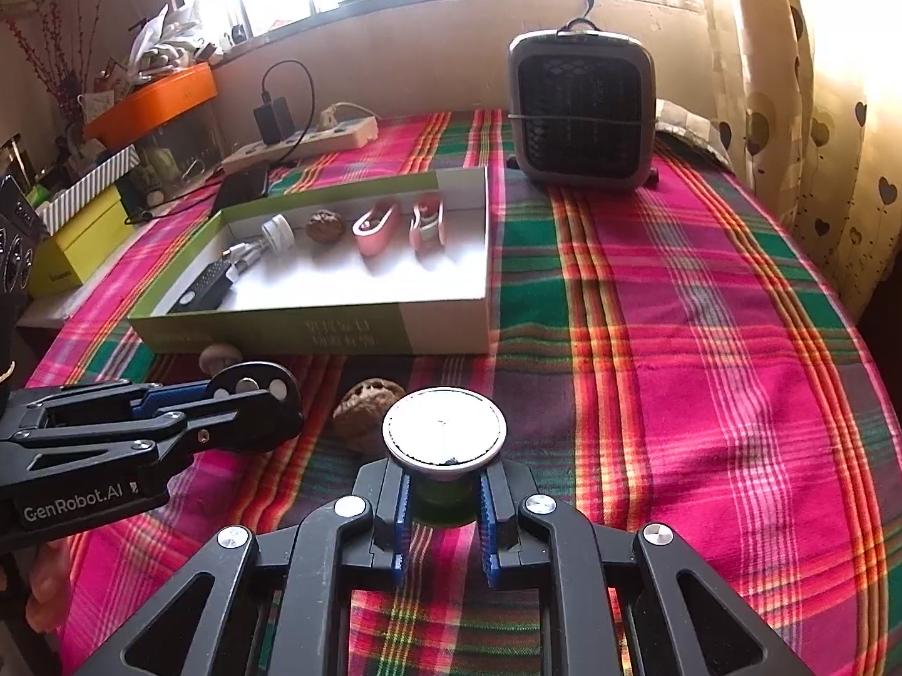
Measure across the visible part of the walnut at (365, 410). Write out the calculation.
Real size ≈ 3.1 cm
Edges: (350, 449), (378, 378)
Size in pixels = √((378 − 350)² + (449 − 378)²) = 76 px
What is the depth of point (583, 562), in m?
0.061
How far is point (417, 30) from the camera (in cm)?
46.4
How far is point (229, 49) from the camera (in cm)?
50.0
